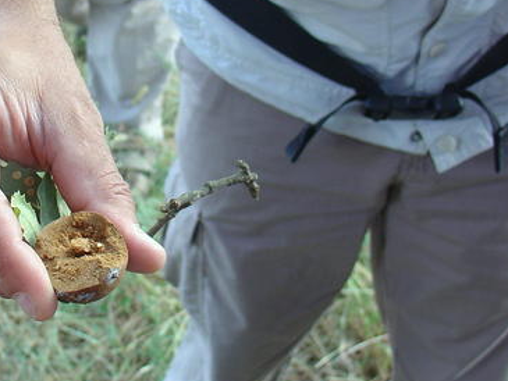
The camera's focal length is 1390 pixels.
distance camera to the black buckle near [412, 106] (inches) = 40
